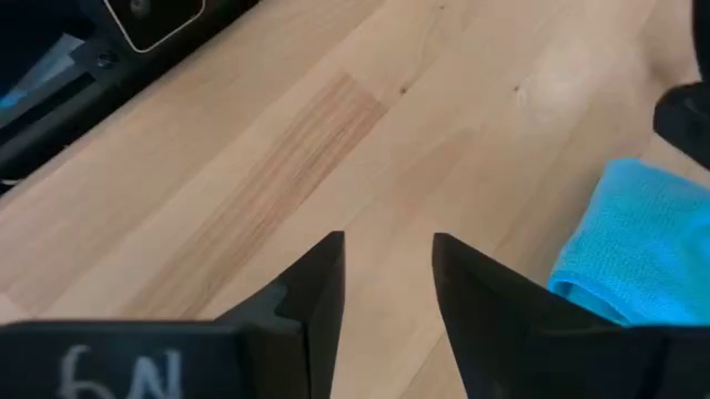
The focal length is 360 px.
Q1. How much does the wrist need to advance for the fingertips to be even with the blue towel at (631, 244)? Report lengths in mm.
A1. 60 mm.

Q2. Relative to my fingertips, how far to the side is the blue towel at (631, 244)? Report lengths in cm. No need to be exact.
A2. Right: 12 cm.

